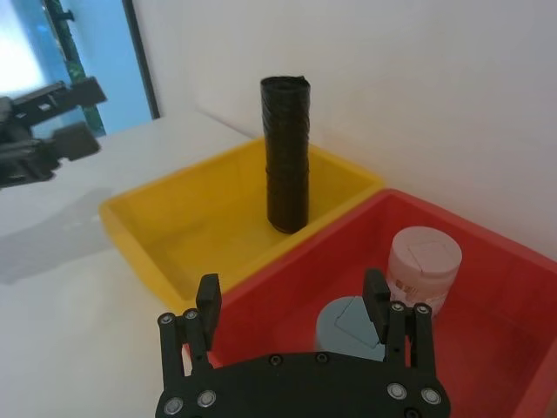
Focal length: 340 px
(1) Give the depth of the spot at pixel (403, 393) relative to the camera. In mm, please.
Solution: 98mm
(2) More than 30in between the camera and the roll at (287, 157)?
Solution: no
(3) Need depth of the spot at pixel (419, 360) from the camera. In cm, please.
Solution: 12.8cm
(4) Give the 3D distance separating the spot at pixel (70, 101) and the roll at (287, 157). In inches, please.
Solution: 7.0in
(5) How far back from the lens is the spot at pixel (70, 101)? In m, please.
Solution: 0.245m
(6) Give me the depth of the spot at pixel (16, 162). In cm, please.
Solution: 18.6cm
